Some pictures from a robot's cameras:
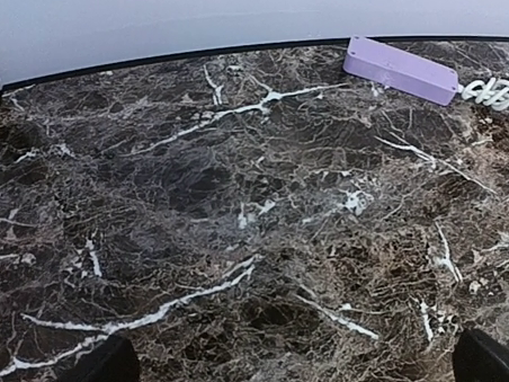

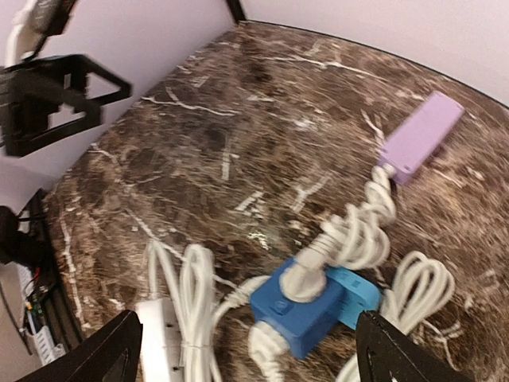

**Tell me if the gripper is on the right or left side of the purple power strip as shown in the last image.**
Left

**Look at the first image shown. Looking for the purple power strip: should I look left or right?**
Right

